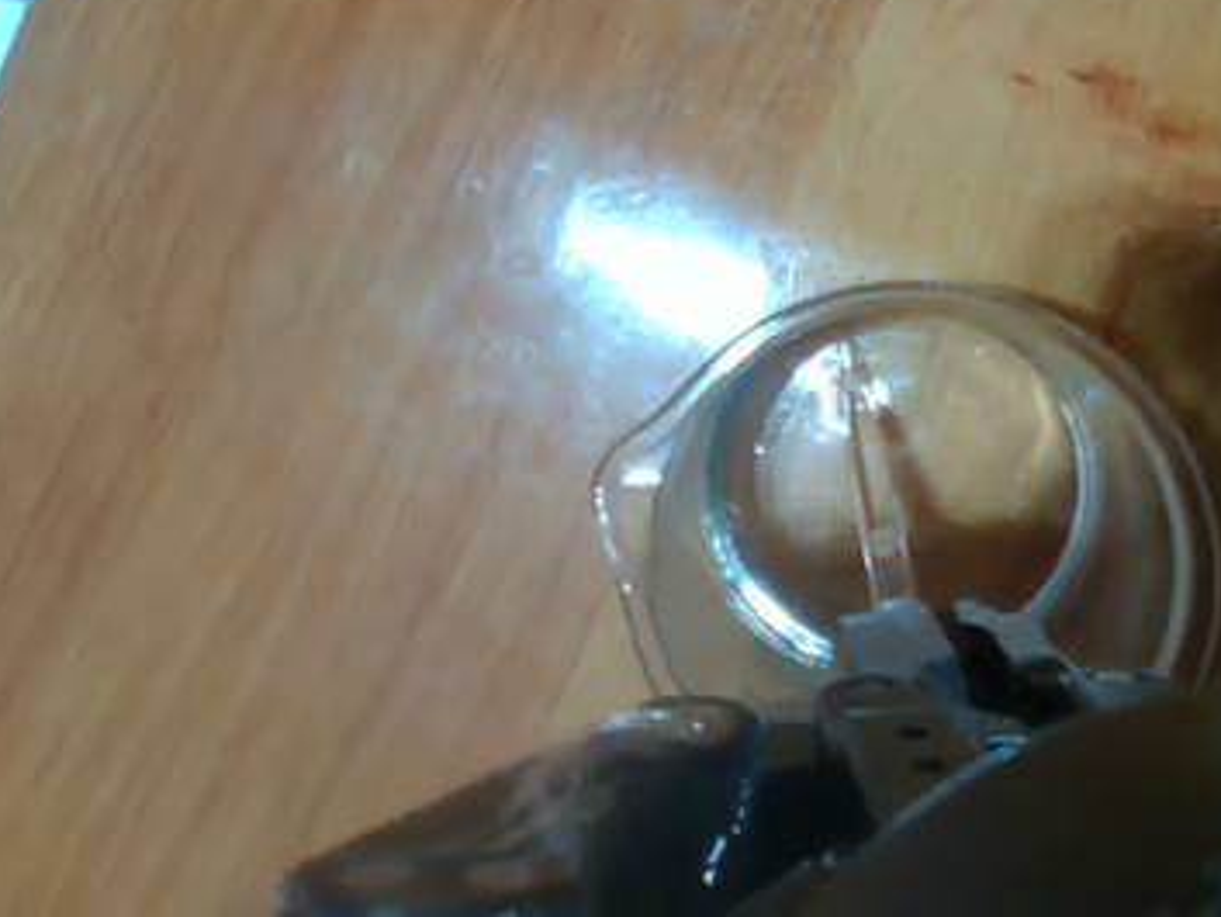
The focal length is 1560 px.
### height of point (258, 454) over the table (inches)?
Its height is 0.0 inches.

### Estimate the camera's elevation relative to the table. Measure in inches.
It's 12.6 inches up.

